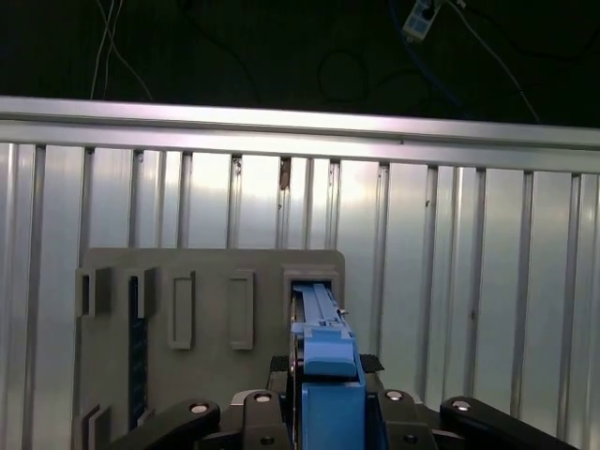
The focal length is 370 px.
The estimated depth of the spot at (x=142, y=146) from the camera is 301 mm.
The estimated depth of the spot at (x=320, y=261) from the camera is 293 mm.
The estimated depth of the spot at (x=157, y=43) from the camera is 1127 mm.
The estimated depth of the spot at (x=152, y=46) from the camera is 1127 mm.
